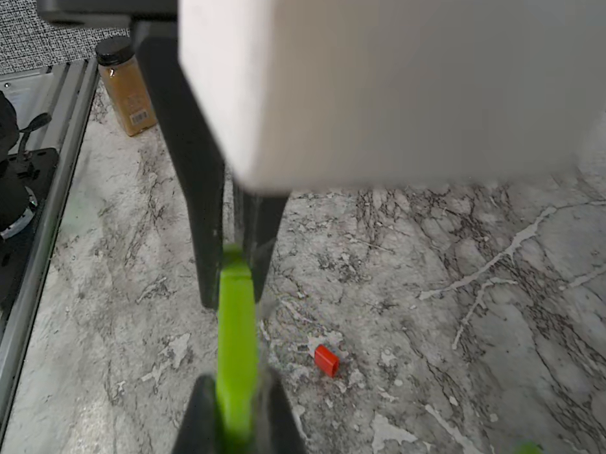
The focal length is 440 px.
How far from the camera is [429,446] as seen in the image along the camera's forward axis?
12.72 inches

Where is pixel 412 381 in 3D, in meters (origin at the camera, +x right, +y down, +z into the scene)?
(0.075, 0.099, 0.348)

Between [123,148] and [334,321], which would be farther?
[123,148]

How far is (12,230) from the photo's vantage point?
1.330 ft

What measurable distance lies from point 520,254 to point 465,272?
0.172ft

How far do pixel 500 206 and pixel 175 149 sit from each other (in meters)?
0.411

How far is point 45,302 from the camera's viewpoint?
38.1 cm

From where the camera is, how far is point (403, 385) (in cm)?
34.6

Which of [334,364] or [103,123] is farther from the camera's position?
[103,123]

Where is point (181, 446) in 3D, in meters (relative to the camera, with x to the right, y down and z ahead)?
(-0.022, 0.035, 0.079)

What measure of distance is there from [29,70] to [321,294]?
0.602 metres

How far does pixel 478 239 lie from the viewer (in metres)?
0.425

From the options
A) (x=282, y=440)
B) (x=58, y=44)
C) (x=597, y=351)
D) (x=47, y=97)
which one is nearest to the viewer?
(x=282, y=440)

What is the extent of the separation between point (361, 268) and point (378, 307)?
0.037m

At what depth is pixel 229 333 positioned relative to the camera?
0.307ft

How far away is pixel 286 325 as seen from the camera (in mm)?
372

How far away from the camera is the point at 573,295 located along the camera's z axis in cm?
39.2

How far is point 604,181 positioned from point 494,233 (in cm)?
13.4

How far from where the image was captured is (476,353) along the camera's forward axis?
1.187 ft

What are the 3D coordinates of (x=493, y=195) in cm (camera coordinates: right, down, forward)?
(18.2, -3.4, 45.9)

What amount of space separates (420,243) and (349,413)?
15.9 centimetres

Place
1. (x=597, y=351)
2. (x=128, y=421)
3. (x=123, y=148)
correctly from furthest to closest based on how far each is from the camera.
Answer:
(x=123, y=148) → (x=597, y=351) → (x=128, y=421)
